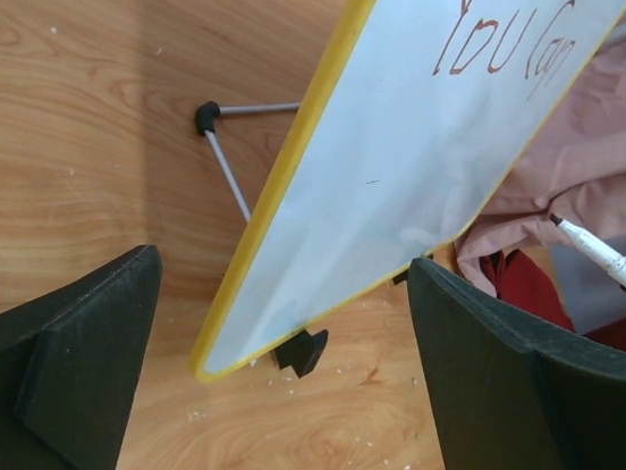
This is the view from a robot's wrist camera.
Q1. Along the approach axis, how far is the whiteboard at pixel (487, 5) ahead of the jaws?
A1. 0.099 m.

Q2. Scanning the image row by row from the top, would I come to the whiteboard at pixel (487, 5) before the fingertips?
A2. Yes.

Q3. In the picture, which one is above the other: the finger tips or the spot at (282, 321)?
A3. The finger tips.

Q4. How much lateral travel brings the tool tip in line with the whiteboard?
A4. Right 0.077 m.

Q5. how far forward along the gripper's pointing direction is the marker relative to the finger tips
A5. 0.027 m.

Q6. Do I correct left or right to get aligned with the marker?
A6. Right.

